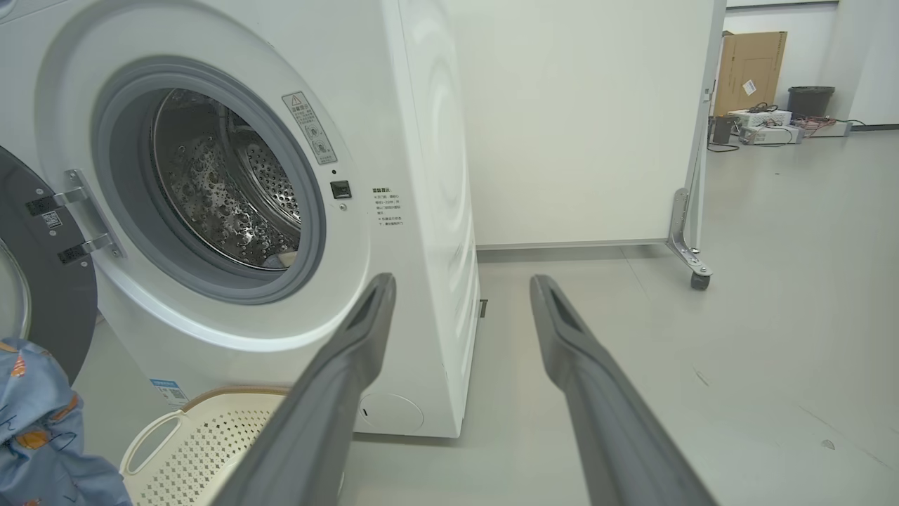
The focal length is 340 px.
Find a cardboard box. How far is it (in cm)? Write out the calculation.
Position in the image: (747, 69)
Opposite edges: (744, 109), (755, 32)
Span in pixels = √((755 - 744)² + (109 - 32)²) = 78 px
True span ≈ 47.4 cm
Depth = focal length × true span / span in pixels = 340 × 47.4 / 78 = 206.6 cm
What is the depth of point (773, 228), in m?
1.140
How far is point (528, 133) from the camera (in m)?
0.915
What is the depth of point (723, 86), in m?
2.247
